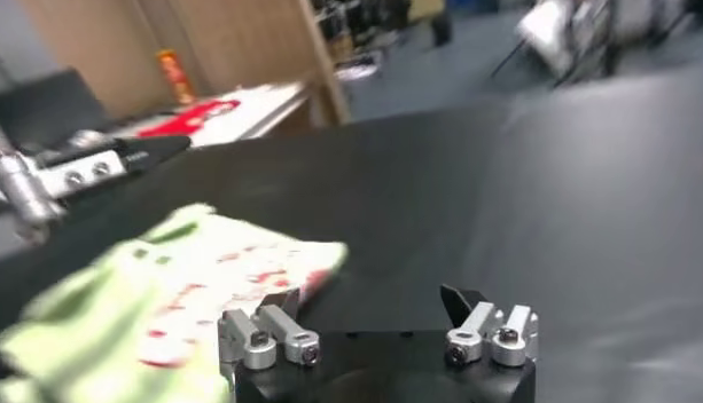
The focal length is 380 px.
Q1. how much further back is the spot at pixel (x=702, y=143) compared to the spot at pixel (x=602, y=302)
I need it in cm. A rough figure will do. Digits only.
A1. 11

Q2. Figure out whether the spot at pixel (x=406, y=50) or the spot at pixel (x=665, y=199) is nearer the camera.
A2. spot at pixel (x=665, y=199)

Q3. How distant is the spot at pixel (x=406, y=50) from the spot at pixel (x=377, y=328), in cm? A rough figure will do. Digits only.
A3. 538

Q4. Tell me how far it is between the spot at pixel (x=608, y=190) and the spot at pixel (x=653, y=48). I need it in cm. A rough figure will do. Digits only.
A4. 322

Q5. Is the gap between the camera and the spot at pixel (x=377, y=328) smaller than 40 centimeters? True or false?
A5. True

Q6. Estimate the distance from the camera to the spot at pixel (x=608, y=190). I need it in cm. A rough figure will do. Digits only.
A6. 31

